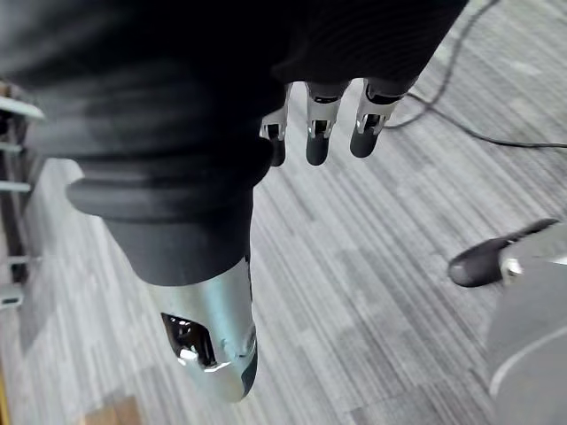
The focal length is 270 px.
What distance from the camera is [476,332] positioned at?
519 mm

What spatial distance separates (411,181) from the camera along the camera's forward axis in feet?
1.998

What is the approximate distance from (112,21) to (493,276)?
2.110 ft

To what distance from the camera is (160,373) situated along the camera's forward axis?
99.6cm

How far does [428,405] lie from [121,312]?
1.175m

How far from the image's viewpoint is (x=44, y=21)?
3.2 cm

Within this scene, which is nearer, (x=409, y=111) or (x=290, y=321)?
(x=409, y=111)

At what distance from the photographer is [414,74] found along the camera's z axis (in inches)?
3.55

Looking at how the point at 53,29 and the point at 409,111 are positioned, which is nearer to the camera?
the point at 53,29

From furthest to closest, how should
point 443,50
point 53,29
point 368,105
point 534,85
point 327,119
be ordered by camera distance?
point 443,50
point 534,85
point 327,119
point 368,105
point 53,29

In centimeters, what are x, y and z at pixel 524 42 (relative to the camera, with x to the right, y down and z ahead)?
(50.1, -36.2, 52.8)

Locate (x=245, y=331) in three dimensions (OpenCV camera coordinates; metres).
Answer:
(-0.008, 0.030, 0.072)

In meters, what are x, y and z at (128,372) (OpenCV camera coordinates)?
(-0.636, 0.643, 1.138)

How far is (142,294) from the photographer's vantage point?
1.081 m

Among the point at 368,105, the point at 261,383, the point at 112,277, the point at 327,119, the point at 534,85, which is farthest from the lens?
the point at 112,277

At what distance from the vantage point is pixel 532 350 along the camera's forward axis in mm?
163

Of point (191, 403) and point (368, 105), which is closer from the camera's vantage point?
point (368, 105)

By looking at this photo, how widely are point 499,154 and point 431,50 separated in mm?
613

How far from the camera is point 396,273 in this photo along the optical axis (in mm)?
611

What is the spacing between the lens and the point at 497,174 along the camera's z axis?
20.85 inches

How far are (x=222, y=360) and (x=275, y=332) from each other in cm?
78.1

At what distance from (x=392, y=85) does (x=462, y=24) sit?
0.735m

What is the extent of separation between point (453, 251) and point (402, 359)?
0.853 feet
